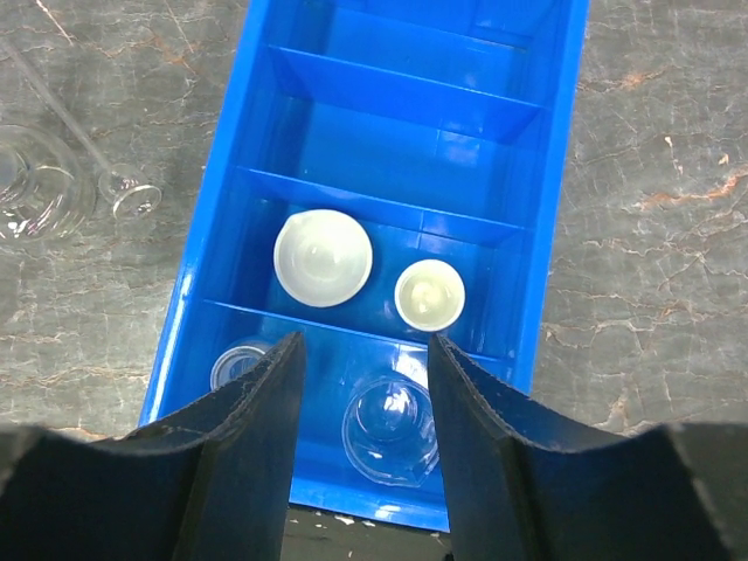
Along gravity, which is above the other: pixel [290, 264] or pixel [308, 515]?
pixel [290, 264]
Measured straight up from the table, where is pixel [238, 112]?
8.6 cm
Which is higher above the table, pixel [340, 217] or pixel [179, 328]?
pixel [179, 328]
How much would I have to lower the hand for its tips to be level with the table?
18.0 cm
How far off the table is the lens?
33.1 cm
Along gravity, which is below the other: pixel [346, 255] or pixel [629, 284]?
pixel [629, 284]
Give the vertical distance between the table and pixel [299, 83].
2.6 cm
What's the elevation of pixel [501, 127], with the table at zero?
3.1 cm
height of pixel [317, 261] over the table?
2.6 cm
